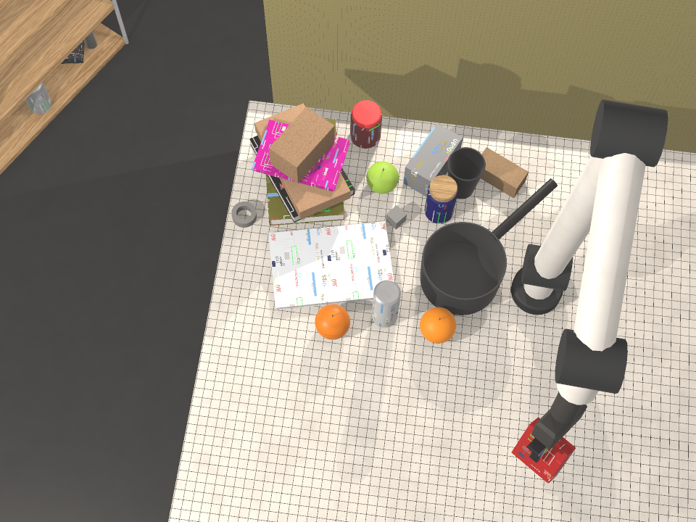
does the pot at x=470, y=260 exceed 1 m in distance from the camera
yes

Can you tell how far the book at x=329, y=264 is from the camera in m?
2.3 m

What distance is the cup at x=465, y=169 from the camera at in m?
2.3 m

How much distance separates the camera from the jar at x=365, y=124 in m?
2.3 m

